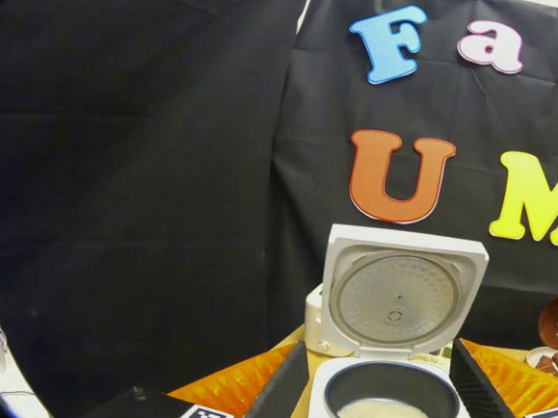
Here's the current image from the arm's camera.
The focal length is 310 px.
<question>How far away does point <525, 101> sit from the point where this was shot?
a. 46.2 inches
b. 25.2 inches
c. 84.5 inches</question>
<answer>b.</answer>
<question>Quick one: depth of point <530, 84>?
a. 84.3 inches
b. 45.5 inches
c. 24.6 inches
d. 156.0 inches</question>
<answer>c.</answer>
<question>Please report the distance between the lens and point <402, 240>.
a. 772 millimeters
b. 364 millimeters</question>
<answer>b.</answer>
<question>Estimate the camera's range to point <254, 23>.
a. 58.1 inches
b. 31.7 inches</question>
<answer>b.</answer>
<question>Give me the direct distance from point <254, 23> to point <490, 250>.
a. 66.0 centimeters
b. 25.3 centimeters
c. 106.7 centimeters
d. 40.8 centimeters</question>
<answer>c.</answer>
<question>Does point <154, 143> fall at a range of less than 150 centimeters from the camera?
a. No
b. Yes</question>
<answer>b.</answer>
